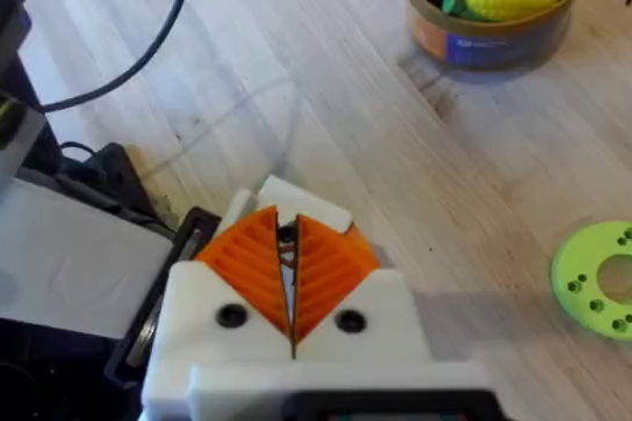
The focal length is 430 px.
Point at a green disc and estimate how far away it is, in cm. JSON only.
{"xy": [610, 239], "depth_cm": 32.7}
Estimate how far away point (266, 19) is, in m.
0.457
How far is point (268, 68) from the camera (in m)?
0.446
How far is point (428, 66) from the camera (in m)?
0.404
